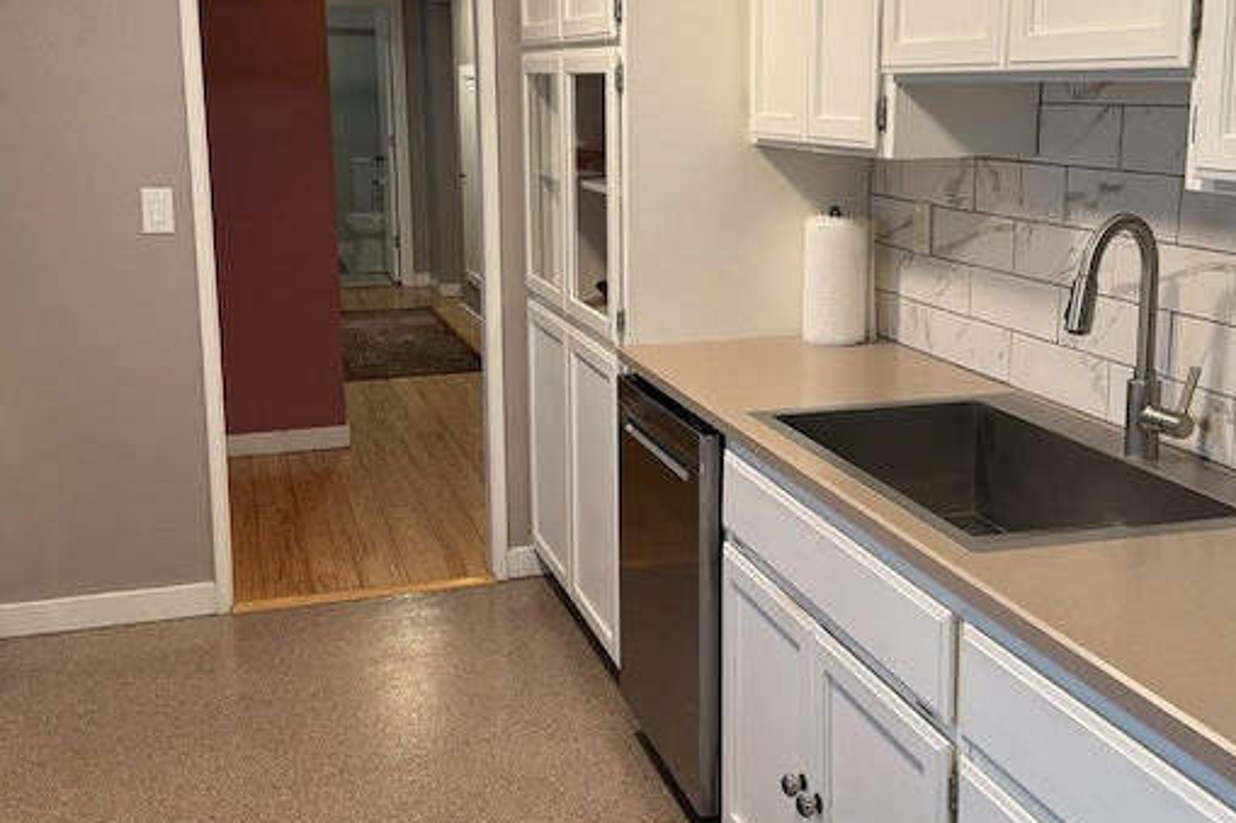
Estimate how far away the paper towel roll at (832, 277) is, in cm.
316.2
